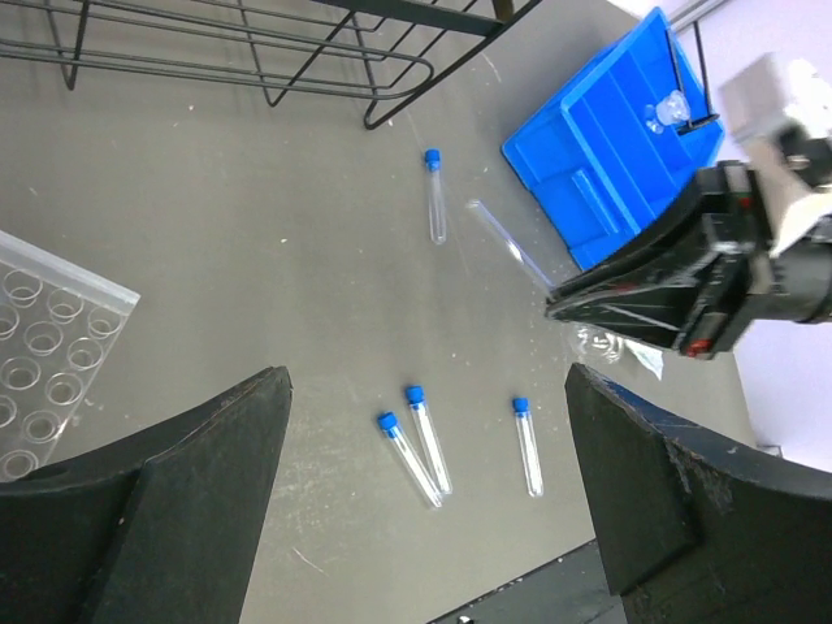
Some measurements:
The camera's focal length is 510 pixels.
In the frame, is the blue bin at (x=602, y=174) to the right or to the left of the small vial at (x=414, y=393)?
right
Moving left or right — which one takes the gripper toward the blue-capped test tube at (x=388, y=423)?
left
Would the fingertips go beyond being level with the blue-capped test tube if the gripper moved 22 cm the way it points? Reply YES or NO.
YES
